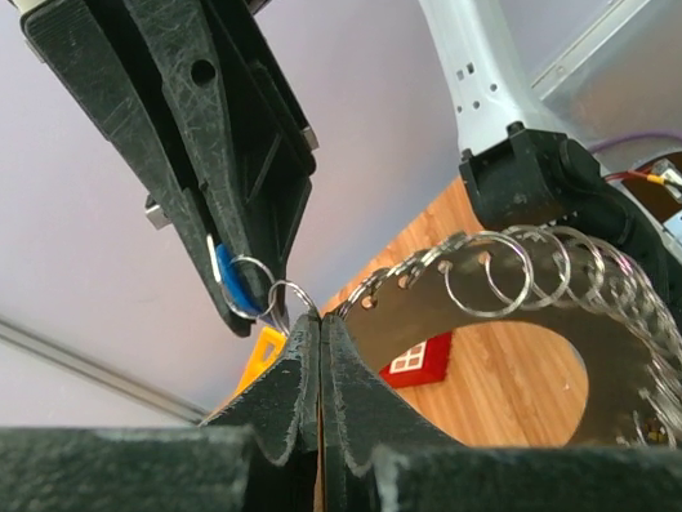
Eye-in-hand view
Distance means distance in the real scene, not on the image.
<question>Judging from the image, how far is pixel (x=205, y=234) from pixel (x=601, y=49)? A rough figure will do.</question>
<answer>64 cm</answer>
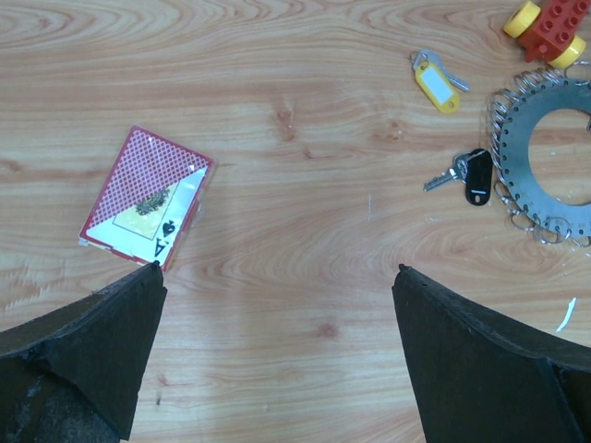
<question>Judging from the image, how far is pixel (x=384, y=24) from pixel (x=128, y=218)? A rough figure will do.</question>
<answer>26 cm</answer>
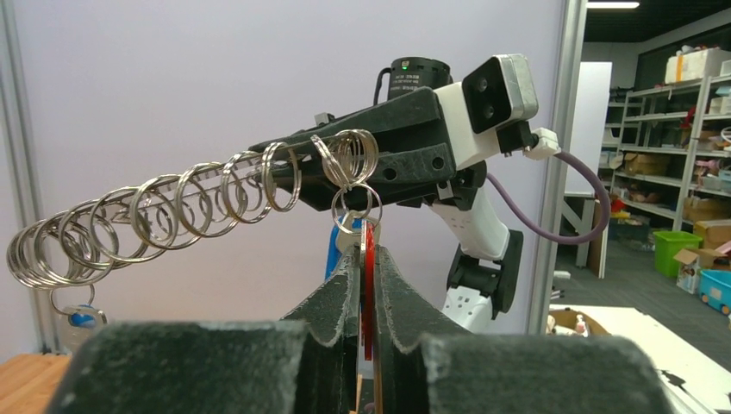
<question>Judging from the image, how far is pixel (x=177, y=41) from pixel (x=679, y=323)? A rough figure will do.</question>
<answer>346 cm</answer>
